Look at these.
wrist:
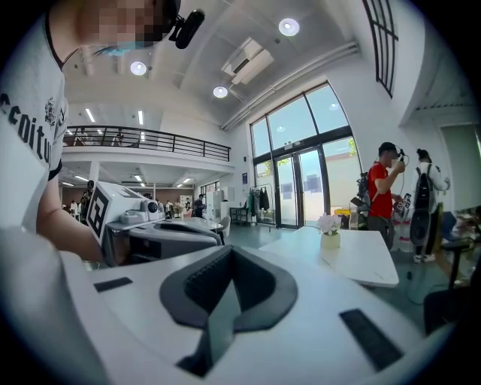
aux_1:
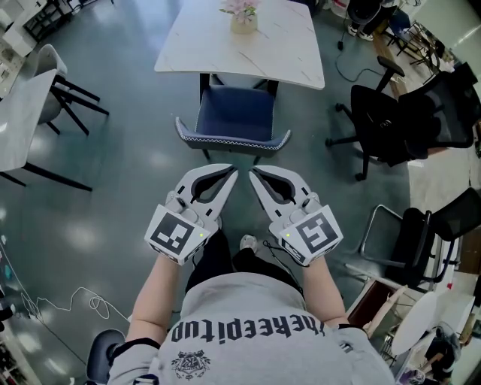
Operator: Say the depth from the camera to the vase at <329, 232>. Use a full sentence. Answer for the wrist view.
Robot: From where the picture was taken, the vase at <329, 232> is about 0.49 m away.
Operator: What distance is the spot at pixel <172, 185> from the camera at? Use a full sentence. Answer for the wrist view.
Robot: The z-distance from the camera to the spot at pixel <172, 185> is 5.65 m.
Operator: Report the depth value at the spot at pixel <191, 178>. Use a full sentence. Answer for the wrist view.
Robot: The spot at pixel <191, 178> has a depth from the camera of 5.70 m.
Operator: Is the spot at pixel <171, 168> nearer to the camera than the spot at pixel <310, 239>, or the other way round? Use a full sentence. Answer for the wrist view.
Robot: Out of the spot at pixel <310, 239> and the spot at pixel <171, 168>, closest to the camera is the spot at pixel <310, 239>.
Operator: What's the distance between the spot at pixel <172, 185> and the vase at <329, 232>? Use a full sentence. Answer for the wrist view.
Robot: The real-world distance between the spot at pixel <172, 185> and the vase at <329, 232> is approximately 6.48 m.
